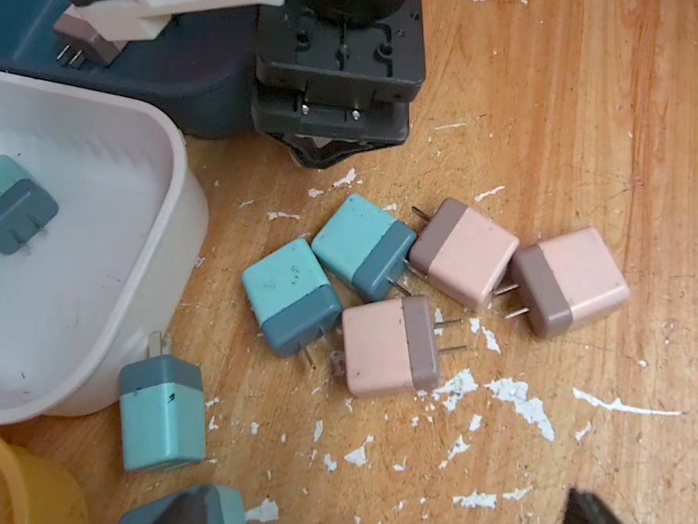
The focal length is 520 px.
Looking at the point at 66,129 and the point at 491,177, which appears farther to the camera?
the point at 66,129

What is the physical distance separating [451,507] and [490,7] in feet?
0.984

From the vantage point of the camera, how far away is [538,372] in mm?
268

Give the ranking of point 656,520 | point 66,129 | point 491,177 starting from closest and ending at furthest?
1. point 656,520
2. point 491,177
3. point 66,129

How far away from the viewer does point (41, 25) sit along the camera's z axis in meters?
0.419

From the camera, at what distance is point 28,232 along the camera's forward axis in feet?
1.122

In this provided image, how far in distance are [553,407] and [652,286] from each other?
82mm

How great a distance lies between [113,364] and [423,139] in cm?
20.9

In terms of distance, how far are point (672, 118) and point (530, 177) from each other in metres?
0.094

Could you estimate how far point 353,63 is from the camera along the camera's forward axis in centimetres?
19.5

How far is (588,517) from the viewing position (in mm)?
86

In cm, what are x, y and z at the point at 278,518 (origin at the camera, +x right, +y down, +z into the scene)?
(-3.3, 11.5, 26.7)

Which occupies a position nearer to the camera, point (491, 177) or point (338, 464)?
point (338, 464)

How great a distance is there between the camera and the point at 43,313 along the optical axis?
0.328 metres

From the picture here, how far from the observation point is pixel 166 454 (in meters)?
0.249

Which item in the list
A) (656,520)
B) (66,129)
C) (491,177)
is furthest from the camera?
(66,129)

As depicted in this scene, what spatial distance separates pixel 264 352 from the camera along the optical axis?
0.298 meters

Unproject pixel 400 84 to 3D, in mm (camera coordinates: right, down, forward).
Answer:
(20, -64, 196)

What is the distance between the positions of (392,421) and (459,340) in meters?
0.053

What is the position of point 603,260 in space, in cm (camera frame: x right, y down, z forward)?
(12.7, -0.1, 25.5)

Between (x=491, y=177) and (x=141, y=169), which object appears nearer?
(x=491, y=177)

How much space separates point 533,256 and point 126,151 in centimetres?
25.5

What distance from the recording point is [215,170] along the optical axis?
34.7cm
